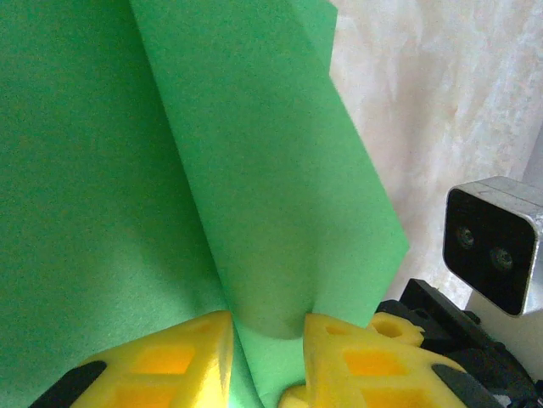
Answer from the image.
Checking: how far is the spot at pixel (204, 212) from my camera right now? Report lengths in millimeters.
81 mm

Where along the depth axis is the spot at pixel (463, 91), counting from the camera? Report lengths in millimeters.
202 mm

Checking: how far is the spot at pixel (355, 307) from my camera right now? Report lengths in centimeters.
10.2 cm

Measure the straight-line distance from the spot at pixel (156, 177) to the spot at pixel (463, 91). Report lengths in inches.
8.0 in

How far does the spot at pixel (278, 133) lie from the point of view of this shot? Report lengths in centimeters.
7.2 cm

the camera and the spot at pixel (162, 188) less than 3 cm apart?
No

